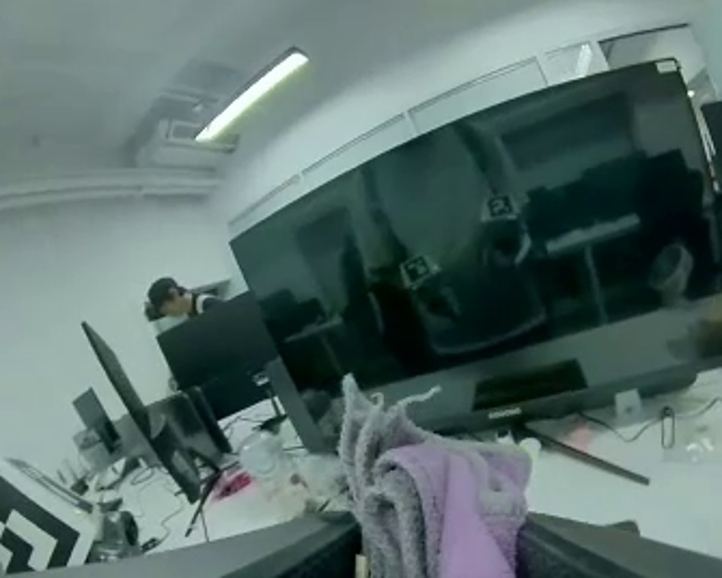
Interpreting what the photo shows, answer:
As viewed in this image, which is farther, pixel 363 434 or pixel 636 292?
pixel 636 292

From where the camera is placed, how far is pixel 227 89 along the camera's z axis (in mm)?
3089

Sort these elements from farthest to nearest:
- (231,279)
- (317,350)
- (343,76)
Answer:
(231,279) > (343,76) > (317,350)

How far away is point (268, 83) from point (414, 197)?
2824 millimetres

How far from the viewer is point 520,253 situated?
0.341 meters

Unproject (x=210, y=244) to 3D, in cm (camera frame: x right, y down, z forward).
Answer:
(-180.2, -55.1, 392.1)

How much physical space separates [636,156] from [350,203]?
0.338m

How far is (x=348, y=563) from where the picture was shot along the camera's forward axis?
78 mm

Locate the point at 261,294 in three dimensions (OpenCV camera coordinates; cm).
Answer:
(-15.1, 0.6, 50.6)

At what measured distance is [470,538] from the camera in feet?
0.220

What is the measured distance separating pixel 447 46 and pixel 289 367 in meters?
3.174

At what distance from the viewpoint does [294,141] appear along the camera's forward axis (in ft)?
11.146

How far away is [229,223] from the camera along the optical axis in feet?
13.066

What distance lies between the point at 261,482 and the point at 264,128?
3.799 m

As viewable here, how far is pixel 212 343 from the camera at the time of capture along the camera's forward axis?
1129 millimetres

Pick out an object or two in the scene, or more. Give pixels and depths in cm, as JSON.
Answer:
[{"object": "cloth", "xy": [440, 557], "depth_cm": 6.6}]

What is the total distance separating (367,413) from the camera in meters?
0.102
